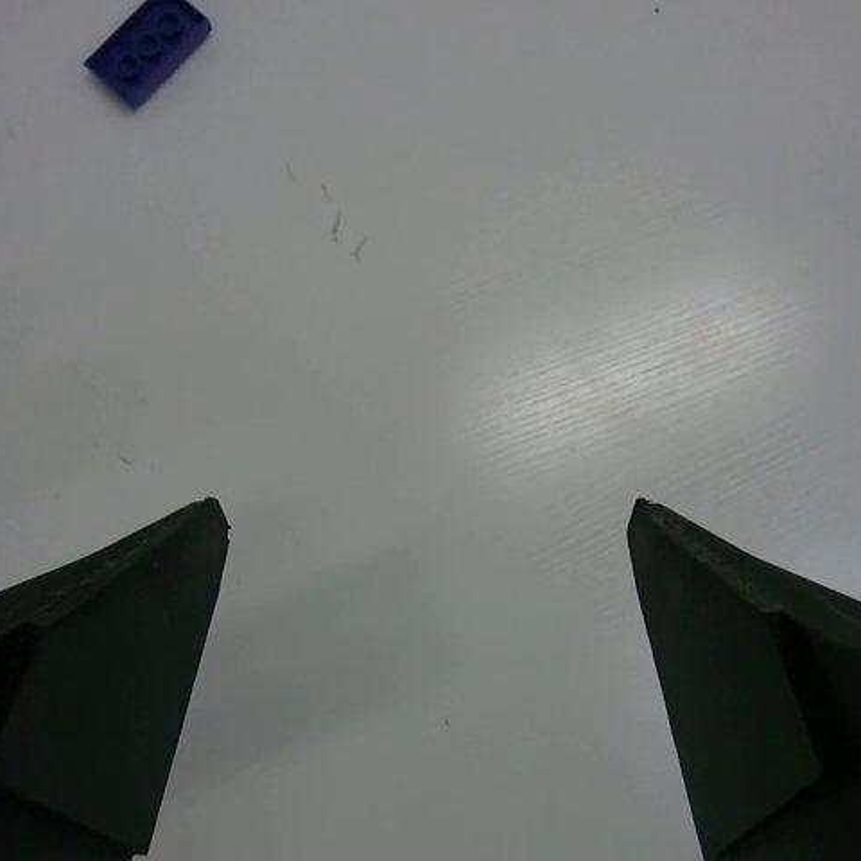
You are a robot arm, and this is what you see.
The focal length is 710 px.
Quick one: lateral offset from the jaws to the dark blue lego? I need it in inches.
Answer: 5.8 inches to the left
What advance is still needed to bring the fingertips level with the dark blue lego? I need it in inches.
Answer: 12.8 inches
